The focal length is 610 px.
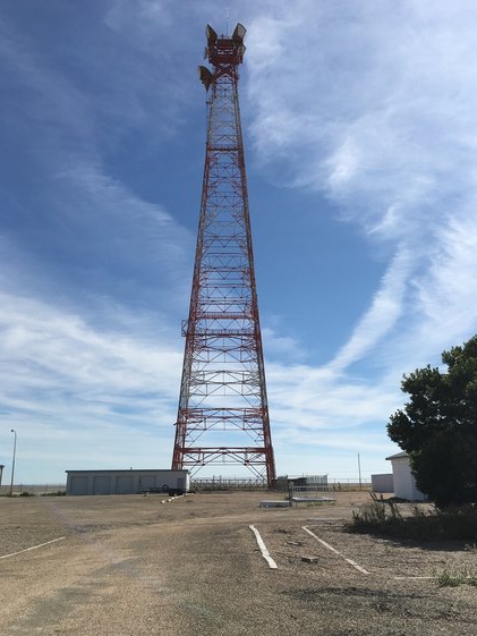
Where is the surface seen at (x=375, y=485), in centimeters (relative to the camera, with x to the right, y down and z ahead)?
(1415, 1731, 6260)

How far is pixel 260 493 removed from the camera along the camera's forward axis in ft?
192

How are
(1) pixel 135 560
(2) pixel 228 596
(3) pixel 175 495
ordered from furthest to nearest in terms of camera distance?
1. (3) pixel 175 495
2. (1) pixel 135 560
3. (2) pixel 228 596

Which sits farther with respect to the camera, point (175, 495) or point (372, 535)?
point (175, 495)

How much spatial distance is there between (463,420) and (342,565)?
36.1 ft

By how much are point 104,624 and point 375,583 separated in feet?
16.5

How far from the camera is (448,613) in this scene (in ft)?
27.0

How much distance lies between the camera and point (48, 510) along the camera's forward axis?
120 feet

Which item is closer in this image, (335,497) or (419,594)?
(419,594)

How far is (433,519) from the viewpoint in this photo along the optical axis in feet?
65.8

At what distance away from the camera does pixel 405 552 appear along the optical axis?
15.4m

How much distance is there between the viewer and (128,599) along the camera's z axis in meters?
9.60

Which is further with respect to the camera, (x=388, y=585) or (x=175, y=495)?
(x=175, y=495)

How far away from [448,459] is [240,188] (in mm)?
45327

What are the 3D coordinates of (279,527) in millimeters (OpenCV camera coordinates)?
(1520, 7813, 22614)

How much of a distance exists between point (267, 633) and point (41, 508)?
35.6 m

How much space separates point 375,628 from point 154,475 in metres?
63.1

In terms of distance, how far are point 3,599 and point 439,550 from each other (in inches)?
433

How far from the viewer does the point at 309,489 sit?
191 feet

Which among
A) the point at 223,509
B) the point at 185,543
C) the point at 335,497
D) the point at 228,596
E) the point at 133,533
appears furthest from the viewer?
the point at 335,497

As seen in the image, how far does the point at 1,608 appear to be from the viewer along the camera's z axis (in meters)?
9.15

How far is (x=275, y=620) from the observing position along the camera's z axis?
797cm

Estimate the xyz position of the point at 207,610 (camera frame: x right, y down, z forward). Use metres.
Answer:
(-0.43, 4.14, 8.60)
